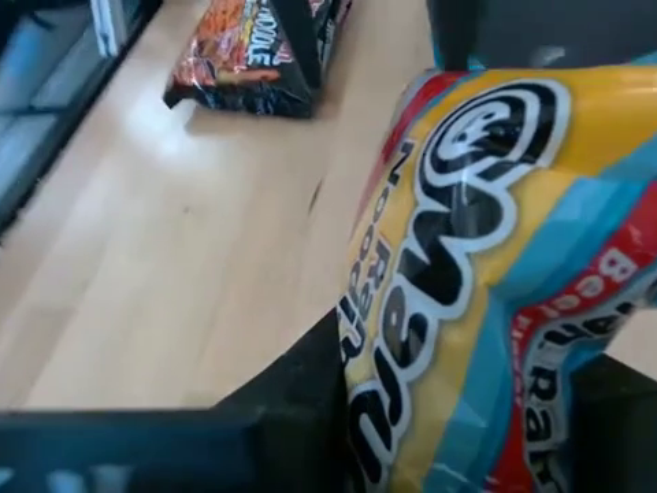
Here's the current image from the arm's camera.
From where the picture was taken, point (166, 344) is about 0.239m away.
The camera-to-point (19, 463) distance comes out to 0.039m.
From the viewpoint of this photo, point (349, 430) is 0.070m away.
